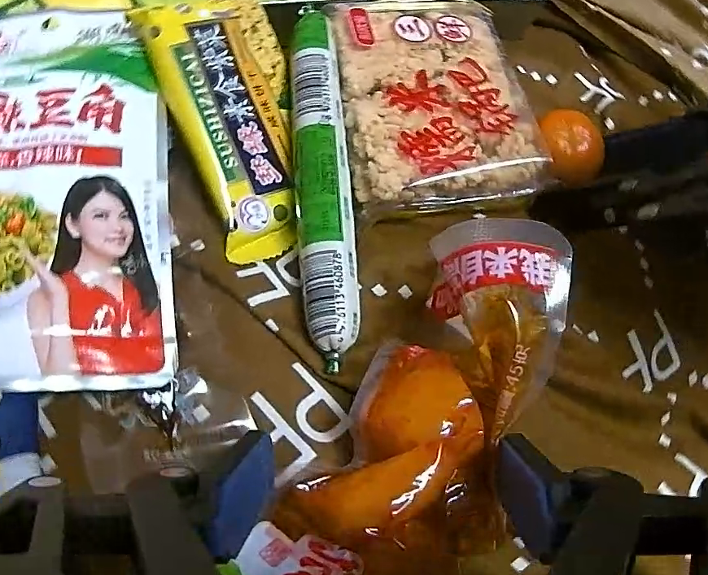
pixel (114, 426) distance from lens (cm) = 15.5
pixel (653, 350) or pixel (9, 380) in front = pixel (9, 380)
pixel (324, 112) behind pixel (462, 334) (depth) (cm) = 5.2
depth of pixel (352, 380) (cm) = 18.1
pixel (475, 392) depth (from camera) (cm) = 14.8
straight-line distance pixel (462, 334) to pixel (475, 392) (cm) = 1.6
